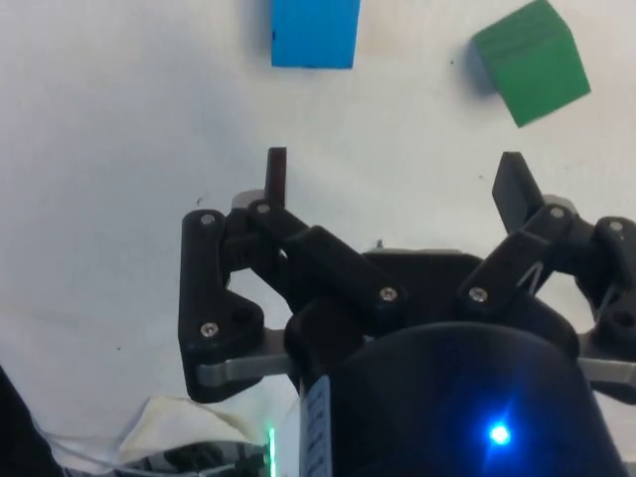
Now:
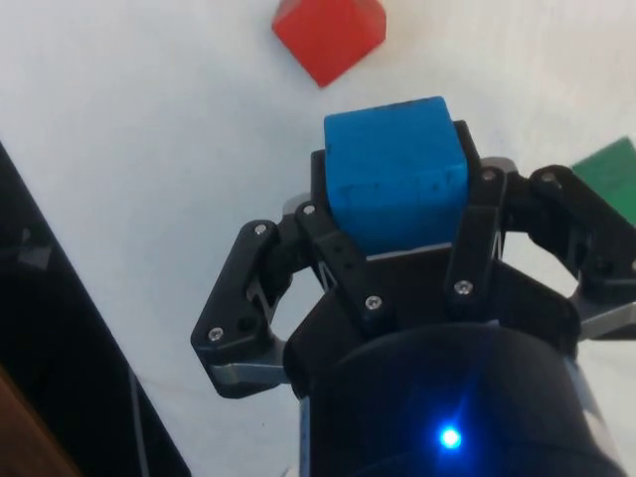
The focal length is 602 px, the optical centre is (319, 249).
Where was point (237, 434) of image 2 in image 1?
[88, 363]
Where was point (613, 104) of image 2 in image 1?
out of view
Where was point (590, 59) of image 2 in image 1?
out of view
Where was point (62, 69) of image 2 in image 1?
out of view
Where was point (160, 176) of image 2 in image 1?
out of view
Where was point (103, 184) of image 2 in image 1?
out of view
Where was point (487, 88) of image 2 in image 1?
out of view
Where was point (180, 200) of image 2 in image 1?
[11, 47]
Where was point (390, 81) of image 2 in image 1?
out of view
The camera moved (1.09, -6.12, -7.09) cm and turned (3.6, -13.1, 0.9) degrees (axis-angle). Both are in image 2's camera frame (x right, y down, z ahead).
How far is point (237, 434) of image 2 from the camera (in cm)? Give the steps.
Match in image 1: (88, 363)
Lens distortion: small
Without the rotation = (88, 363) rotated by (-3.6, 13.1, -0.9) degrees = (236, 397)
Shift in y = 397 - 434 = -37 px
Pixels from centre = 397 - 249 = 148 px
Depth = (focal length × move down - pixels from centre × move ahead) / shift = (602 × (-6.12) - 148 × (-7.09)) / (-37) = (-3684.24 - (-1049.32)) / (-37) = -2634.92 / (-37) = 71.2 cm
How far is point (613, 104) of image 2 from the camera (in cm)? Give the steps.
Match in image 1: out of view, so can't triangulate
Depth ≈ 41.6 cm
